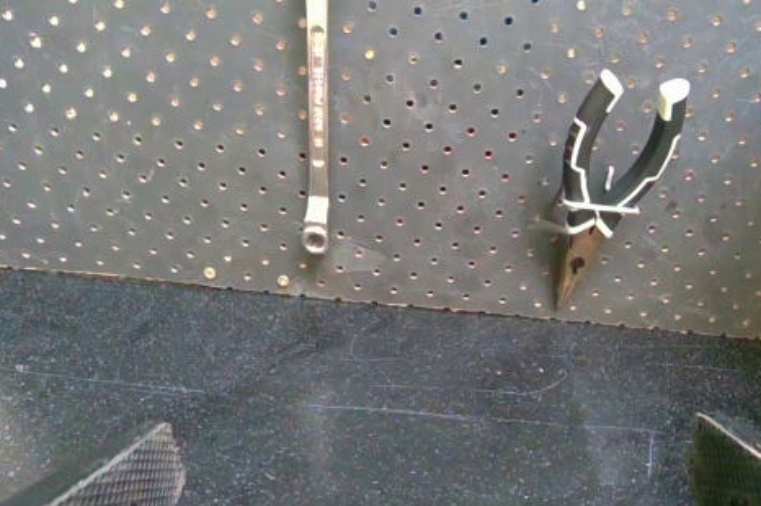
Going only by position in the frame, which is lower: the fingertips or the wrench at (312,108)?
The fingertips
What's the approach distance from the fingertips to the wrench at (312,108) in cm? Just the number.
23.8
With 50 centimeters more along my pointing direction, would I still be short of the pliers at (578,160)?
No
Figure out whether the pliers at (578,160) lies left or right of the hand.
right
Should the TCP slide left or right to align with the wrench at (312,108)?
left
